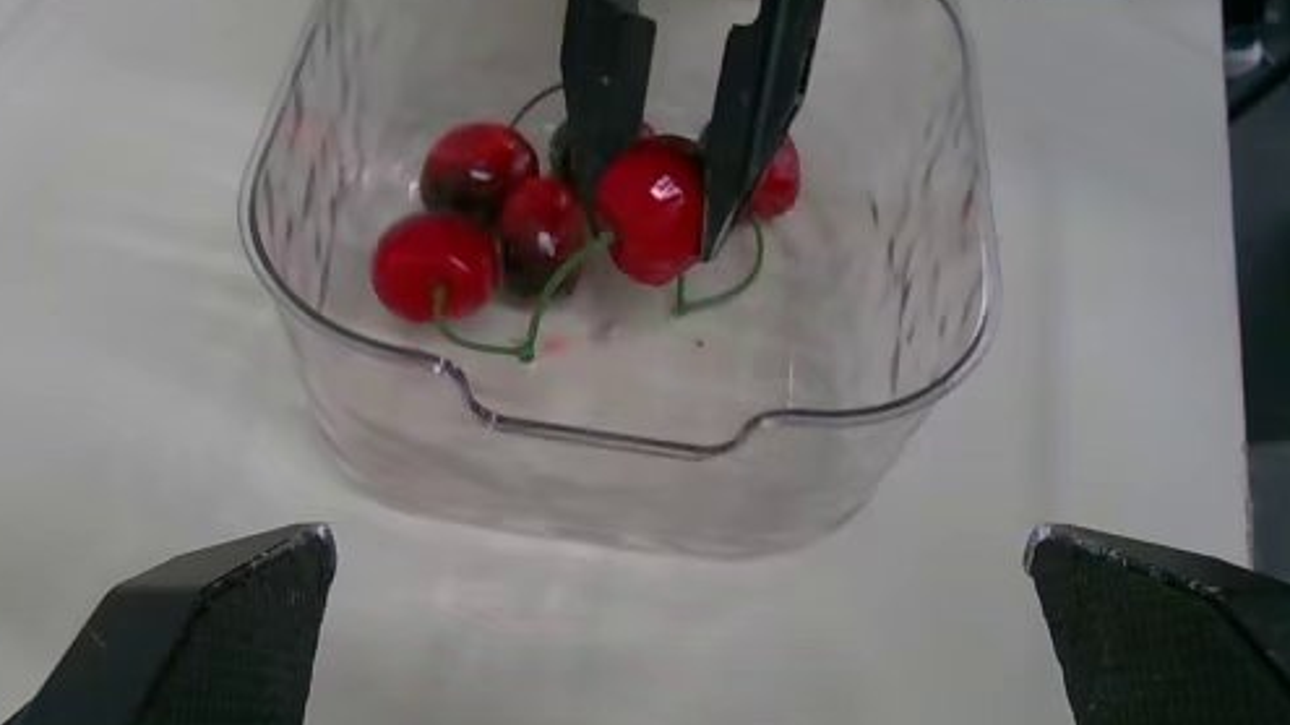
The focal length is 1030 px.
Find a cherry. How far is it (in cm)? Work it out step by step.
Position in the image: (433, 259)
Endpoints: (373, 268), (496, 268)
Apparent size = 496 - 373 = 123 px
Real size ≈ 3.0 cm
Depth = focal length · real size / apparent size = 1030 · 3.0 / 123 = 25.1 cm
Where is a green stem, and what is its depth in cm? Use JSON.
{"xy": [710, 301], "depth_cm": 29.1}
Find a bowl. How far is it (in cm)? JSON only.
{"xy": [861, 285], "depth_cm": 29.9}
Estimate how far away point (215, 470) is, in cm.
25.1
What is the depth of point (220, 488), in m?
0.248
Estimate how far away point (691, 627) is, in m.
0.243
